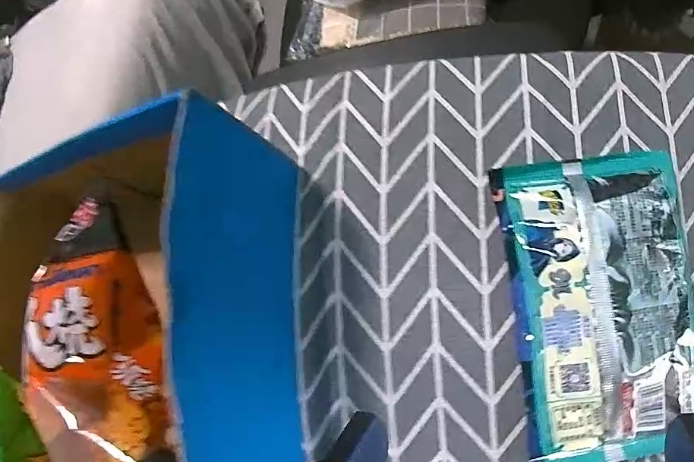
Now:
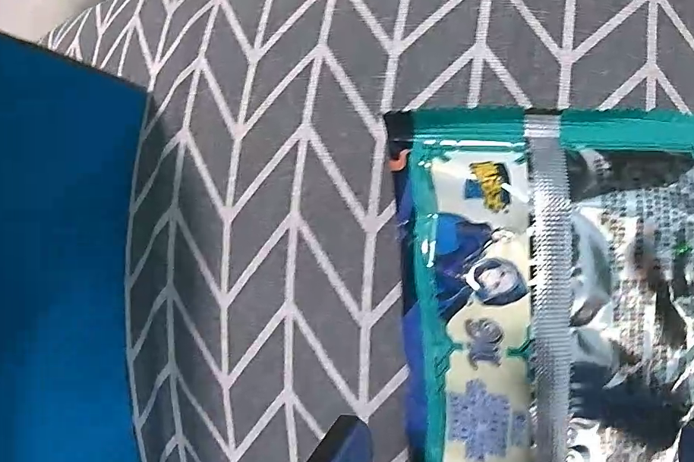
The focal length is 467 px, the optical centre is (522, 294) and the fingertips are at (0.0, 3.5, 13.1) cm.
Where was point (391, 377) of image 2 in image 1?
[504, 322]
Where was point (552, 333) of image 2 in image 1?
[596, 271]
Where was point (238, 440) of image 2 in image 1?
[396, 387]
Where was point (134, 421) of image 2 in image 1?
[299, 397]
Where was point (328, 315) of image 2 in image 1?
[460, 291]
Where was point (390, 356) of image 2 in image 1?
[502, 310]
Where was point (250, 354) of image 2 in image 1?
[406, 325]
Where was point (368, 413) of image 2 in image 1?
[491, 347]
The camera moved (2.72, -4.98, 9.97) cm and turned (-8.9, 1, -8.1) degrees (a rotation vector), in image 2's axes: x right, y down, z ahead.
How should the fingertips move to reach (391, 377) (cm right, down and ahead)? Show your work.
In image 1: (504, 322)
Lens distortion: small
Corrected for the turn = (504, 322) rotated by (8.9, -1, 8.1) degrees = (497, 246)
Disparity in y = 246 - 377 = -131 px
Pixels from centre = 246 - 294 = -48 px
Depth = (focal length * move down - pixels from centre * move ahead) / disparity = (467 * (-4.98) - (-48) * 9.97) / (-131) = (-2325.66 - (-478.56)) / (-131) = -1847.1 / (-131) = 14.1 cm
Right of the camera ≈ -4.1 cm
Down from the camera ≈ 2.6 cm
From the fingertips = (right, down, depth) - fingertips = (-4.1, 2.6, 14.1) - (0.0, 3.5, 13.1) = (-4.1, -0.9, 1.0) cm
Is that point where the fingertips would close? maybe
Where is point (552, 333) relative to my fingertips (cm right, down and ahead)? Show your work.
In image 1: (596, 271)
Lens distortion: small
Corrected for the turn = (596, 271) rotated by (8.9, -1, 8.1) degrees = (597, 208)
Disparity in y = 208 - 333 = -125 px
Pixels from centre = 208 - 294 = -86 px
Depth = (focal length * move down - pixels from centre * move ahead) / disparity = (467 * (-4.98) - (-86) * 9.97) / (-125) = (-2325.66 - (-857.42)) / (-125) = -1468.24 / (-125) = 11.7 cm
Right of the camera = (x - centre x) * depth / focal length = (552 - 522) * 11.7 / 467 = 0.8 cm
Down from the camera = (y - centre y) * depth / focal length = (333 - 294) * 11.7 / 467 = 1.0 cm
From the fingertips = (right, down, depth) - fingertips = (0.8, 1.0, 11.7) - (0.0, 3.5, 13.1) = (0.8, -2.5, -1.4) cm
Is that point where the fingertips would close? no
